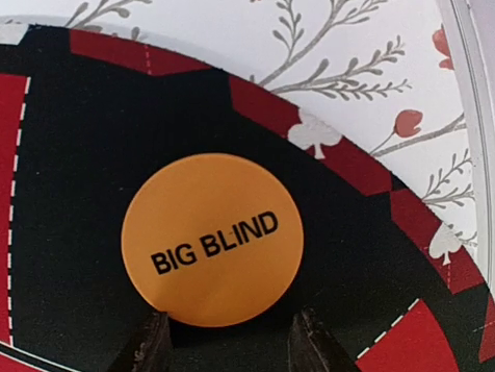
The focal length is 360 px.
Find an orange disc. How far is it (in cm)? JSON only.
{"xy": [211, 240], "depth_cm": 9.1}
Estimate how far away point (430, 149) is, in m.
0.10
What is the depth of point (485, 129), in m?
0.15
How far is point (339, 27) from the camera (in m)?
0.10
